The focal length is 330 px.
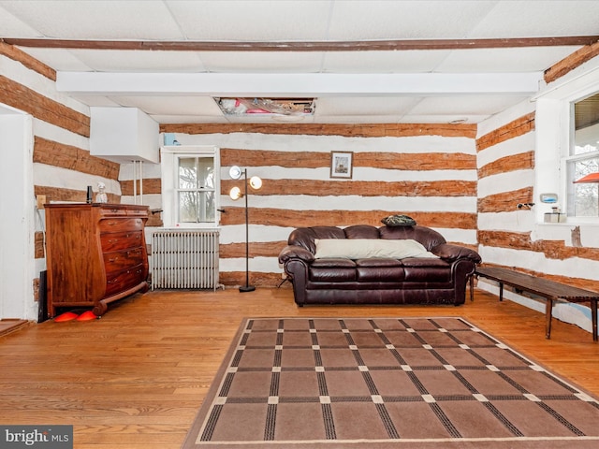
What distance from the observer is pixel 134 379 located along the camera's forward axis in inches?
83.0

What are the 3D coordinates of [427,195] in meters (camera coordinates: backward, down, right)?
(-4.96, -0.43, 1.91)

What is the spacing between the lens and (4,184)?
3.12 meters

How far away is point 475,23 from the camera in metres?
2.55

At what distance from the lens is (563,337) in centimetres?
284

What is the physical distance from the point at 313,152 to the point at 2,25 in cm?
346

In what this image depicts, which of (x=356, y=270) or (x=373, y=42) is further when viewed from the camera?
(x=356, y=270)

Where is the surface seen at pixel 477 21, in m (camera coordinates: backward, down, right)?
(-2.52, -1.55, 1.36)

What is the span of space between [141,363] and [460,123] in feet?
16.2

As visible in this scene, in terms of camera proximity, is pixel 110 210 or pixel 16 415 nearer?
pixel 16 415

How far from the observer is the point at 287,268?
3.80m

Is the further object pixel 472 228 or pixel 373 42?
pixel 472 228

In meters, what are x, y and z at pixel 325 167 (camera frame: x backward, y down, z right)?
(-4.91, -0.84, 0.38)

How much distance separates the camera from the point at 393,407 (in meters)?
1.78

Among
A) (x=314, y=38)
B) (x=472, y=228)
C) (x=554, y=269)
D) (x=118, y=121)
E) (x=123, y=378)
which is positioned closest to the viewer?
(x=123, y=378)

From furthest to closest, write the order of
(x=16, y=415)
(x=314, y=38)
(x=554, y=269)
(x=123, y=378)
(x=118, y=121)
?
(x=118, y=121) > (x=554, y=269) > (x=314, y=38) > (x=123, y=378) > (x=16, y=415)

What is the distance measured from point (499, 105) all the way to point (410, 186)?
1.49m

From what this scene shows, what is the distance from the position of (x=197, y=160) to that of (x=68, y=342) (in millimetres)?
3063

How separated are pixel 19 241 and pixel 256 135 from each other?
3.07 metres

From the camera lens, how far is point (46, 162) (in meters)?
3.37

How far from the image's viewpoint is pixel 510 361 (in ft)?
7.66

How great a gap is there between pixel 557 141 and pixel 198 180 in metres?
4.54

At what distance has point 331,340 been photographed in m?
2.75
